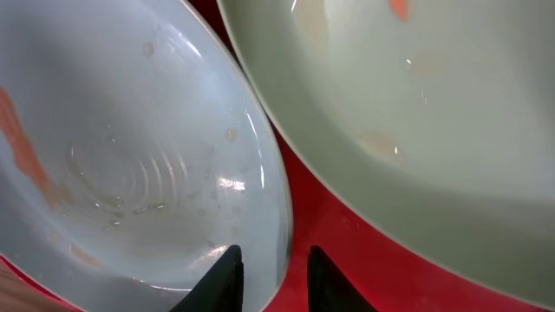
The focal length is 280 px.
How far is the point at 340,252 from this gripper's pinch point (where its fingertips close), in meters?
0.039

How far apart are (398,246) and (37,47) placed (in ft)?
0.520

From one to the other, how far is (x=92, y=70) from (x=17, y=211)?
0.107m

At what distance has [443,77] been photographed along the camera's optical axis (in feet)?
0.260

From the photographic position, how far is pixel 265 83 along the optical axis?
0.265ft

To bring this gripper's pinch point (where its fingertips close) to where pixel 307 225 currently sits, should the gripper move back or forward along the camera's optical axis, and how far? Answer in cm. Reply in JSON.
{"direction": "forward", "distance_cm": 2.4}

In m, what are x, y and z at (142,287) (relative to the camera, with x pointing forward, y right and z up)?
(0.155, -0.074, -0.074)

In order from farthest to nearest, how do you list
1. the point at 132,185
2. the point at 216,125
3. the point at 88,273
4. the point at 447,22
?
the point at 88,273, the point at 132,185, the point at 216,125, the point at 447,22

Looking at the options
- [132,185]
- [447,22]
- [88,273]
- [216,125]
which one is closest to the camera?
[447,22]

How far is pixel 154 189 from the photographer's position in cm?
12.2

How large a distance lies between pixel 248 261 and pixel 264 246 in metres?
0.012

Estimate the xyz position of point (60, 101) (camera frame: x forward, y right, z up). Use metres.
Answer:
(0.116, -0.090, 0.022)

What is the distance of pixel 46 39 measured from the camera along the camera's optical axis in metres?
0.101

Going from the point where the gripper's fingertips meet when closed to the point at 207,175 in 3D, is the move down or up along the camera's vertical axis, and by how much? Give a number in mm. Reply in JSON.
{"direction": "up", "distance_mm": 27}

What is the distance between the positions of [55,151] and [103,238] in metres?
0.051

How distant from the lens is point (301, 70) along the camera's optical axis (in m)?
0.082

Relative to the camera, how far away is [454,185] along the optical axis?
0.089 meters

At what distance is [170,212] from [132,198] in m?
0.020

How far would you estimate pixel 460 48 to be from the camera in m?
0.075

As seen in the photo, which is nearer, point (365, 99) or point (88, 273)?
point (365, 99)

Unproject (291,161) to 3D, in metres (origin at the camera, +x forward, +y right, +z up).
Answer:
(0.103, 0.006, -0.002)

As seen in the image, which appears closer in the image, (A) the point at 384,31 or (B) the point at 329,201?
(A) the point at 384,31

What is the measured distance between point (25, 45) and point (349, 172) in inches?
5.07

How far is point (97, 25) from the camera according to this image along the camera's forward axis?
0.303 ft

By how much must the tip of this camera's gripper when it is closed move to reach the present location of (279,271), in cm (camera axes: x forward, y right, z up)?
(1.6, 0.2, -1.1)

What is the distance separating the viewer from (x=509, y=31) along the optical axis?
0.235 feet

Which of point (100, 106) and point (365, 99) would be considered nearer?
point (365, 99)
